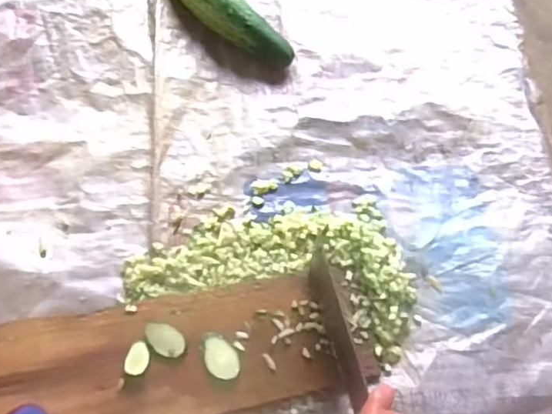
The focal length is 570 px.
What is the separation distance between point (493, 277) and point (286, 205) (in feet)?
0.928

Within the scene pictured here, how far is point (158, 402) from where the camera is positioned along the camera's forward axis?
639 millimetres

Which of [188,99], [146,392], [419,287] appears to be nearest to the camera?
[146,392]

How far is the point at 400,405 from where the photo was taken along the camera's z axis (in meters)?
0.672

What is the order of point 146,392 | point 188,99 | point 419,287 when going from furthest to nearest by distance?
point 188,99 > point 419,287 > point 146,392

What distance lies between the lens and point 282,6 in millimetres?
907

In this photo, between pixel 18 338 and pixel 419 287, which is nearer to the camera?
pixel 18 338

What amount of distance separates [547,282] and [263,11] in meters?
0.574

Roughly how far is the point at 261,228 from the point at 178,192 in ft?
0.402

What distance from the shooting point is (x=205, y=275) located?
71.1 centimetres

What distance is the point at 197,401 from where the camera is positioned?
645 mm

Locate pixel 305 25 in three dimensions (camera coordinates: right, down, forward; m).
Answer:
(0.046, -0.286, 0.888)

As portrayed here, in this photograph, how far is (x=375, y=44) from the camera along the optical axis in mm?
900

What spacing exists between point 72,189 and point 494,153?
59.2cm

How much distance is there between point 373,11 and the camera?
912 millimetres

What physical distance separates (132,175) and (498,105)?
0.554 meters

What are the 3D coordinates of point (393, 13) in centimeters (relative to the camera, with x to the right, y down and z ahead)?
(19.0, -31.5, 91.6)

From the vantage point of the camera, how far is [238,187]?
2.548 ft

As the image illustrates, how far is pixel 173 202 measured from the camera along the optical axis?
0.755 meters

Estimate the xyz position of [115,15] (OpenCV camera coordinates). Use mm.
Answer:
(-247, -296, 863)

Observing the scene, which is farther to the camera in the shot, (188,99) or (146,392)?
(188,99)

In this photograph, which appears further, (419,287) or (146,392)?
(419,287)

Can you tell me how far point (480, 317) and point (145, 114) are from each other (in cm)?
52.8
